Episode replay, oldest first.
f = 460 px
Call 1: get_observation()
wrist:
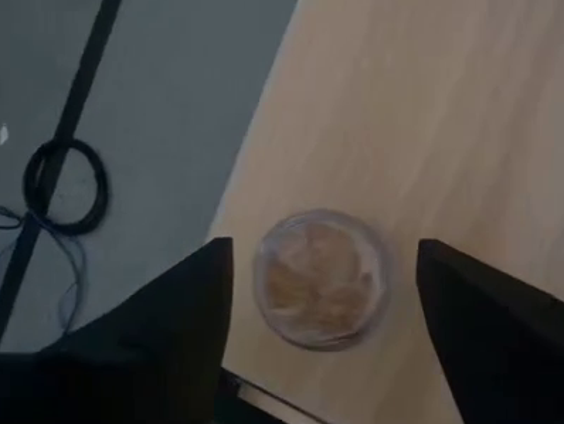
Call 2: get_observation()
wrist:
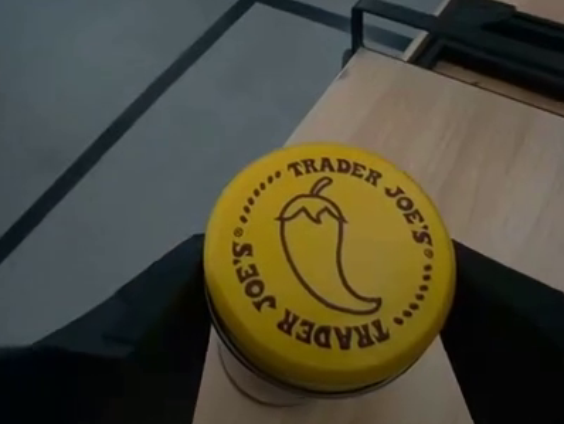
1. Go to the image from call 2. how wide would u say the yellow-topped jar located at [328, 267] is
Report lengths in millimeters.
Close to 44 millimetres.
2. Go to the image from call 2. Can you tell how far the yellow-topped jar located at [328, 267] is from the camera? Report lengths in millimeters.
The camera is 78 millimetres from the yellow-topped jar located at [328, 267].
